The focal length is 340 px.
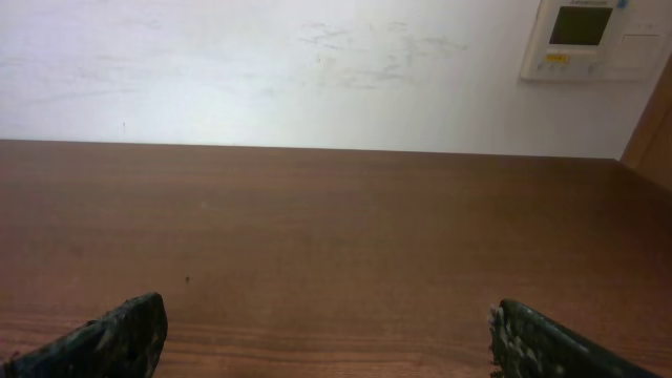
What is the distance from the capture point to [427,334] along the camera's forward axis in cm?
29.1

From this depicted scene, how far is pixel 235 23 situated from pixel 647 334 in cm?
62.1

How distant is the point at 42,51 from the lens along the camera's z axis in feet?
1.780

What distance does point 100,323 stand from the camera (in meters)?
0.071

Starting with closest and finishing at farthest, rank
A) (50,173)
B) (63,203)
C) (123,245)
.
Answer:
(123,245), (63,203), (50,173)

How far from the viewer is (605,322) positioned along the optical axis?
0.309m

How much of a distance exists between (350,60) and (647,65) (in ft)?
1.612

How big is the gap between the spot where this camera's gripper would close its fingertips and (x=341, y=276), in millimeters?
258

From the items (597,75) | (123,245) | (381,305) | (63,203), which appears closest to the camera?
(381,305)

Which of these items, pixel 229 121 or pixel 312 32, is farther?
pixel 229 121

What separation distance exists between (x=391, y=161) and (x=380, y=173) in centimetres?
5.8

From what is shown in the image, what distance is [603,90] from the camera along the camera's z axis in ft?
1.918

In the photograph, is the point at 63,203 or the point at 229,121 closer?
the point at 63,203

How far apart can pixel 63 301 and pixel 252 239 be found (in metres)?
0.179

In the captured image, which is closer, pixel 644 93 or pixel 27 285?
pixel 27 285

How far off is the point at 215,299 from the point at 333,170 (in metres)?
0.296

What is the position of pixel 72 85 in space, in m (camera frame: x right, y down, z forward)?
(-0.438, -0.173, 0.569)

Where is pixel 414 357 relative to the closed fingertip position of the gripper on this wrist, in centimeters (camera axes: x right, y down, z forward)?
(6.5, 10.1, 17.7)

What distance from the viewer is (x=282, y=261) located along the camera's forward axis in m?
0.362

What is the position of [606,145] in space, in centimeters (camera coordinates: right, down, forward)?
(51.5, -8.1, 63.6)

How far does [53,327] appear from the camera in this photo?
11.08 inches

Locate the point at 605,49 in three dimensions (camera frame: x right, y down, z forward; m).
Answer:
(0.436, -0.222, 0.540)

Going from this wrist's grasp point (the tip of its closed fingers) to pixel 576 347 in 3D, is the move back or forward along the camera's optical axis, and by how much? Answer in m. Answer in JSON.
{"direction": "back", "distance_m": 0.030}

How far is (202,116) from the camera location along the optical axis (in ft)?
1.964

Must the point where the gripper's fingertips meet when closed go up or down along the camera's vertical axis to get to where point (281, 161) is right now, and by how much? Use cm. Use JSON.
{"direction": "up", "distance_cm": 8.1}

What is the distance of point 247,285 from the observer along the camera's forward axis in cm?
33.1

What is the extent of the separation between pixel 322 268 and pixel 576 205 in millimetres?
393
